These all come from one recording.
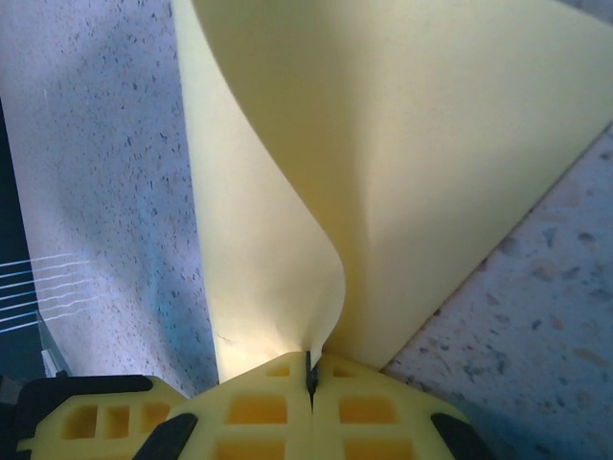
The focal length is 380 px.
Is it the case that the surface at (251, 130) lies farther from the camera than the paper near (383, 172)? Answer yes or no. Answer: Yes.
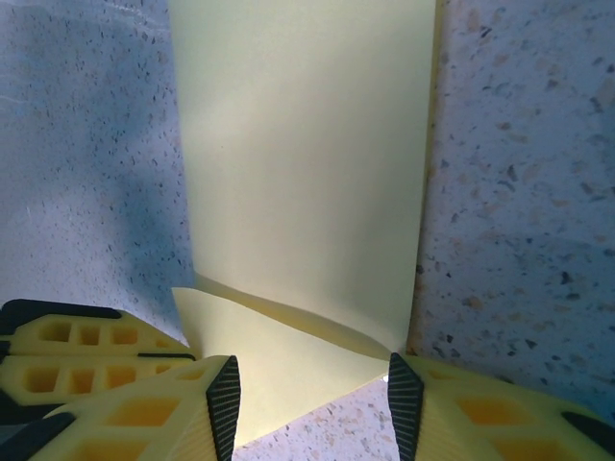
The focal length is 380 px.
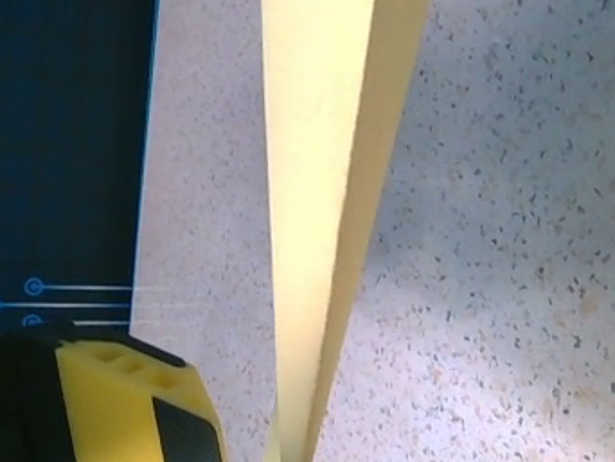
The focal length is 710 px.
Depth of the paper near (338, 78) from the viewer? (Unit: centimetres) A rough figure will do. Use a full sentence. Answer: The paper near (338, 78) has a depth from the camera of 7 cm.
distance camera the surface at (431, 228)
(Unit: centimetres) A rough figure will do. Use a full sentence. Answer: The surface at (431, 228) has a depth from the camera of 28 cm.
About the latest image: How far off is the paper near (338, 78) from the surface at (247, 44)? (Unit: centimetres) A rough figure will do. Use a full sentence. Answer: The vector from the surface at (247, 44) to the paper near (338, 78) has a length of 40 cm.
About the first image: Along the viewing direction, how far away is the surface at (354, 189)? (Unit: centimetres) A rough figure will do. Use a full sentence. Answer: The depth of the surface at (354, 189) is 8 cm.
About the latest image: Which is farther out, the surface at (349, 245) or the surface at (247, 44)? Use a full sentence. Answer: Checking the surface at (349, 245) against the surface at (247, 44), the farther from the camera turns out to be the surface at (247, 44).
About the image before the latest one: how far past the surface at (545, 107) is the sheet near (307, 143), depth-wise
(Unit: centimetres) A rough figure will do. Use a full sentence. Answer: Along the optical axis, the sheet near (307, 143) is offset behind the surface at (545, 107) by 4 cm.
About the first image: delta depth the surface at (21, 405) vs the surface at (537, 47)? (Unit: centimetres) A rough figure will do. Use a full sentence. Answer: Along the optical axis, the surface at (21, 405) is offset behind the surface at (537, 47) by 7 cm.
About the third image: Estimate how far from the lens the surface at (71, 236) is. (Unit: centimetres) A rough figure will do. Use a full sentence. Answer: The estimated depth of the surface at (71, 236) from the camera is 68 cm.
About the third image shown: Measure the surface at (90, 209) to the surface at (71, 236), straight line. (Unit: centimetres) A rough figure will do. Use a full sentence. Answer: The 3D distance between the surface at (90, 209) and the surface at (71, 236) comes to 3 cm.
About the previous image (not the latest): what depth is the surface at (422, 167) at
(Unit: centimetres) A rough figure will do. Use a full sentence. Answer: From the lens, the surface at (422, 167) is about 9 cm away.
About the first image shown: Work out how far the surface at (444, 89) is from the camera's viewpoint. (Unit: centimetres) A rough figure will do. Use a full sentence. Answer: The z-distance from the camera to the surface at (444, 89) is 6 cm.
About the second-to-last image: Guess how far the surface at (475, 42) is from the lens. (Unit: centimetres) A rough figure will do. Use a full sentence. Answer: The distance between the lens and the surface at (475, 42) is 7 cm.
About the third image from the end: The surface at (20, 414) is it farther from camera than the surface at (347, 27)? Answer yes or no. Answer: Yes.
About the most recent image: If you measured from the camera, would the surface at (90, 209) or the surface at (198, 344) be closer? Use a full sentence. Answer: Between the surface at (90, 209) and the surface at (198, 344), the lens is nearest to the surface at (198, 344).
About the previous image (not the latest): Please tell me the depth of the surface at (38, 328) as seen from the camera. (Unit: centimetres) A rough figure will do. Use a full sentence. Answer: The surface at (38, 328) is at a depth of 13 cm.
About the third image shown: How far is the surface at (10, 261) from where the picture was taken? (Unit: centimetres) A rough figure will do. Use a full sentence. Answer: Seen from the camera, the surface at (10, 261) lies at a depth of 66 cm.
